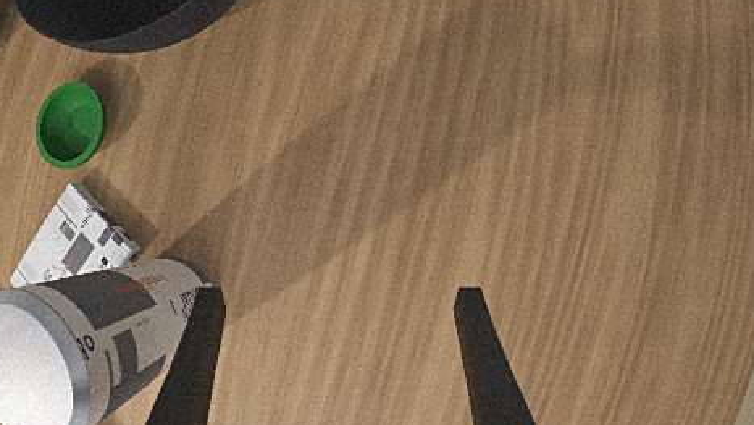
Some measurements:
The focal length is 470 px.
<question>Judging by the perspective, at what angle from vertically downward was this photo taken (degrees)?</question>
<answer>1°</answer>
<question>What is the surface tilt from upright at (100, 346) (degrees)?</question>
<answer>0°</answer>
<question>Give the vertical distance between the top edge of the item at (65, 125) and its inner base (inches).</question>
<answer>0.6 in</answer>
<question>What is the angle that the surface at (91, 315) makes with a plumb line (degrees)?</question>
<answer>0°</answer>
